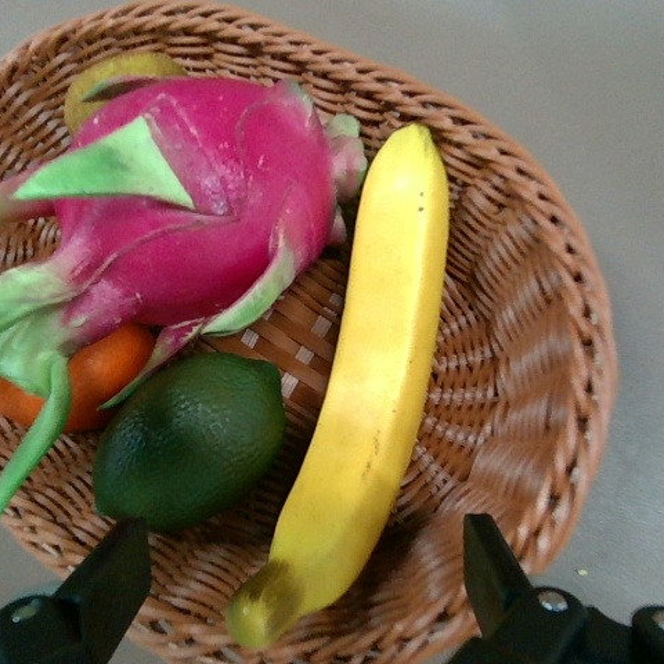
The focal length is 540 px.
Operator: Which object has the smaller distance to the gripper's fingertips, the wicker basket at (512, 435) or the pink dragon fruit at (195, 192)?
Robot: wicker basket
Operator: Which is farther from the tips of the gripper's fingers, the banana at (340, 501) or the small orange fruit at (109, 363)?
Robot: small orange fruit
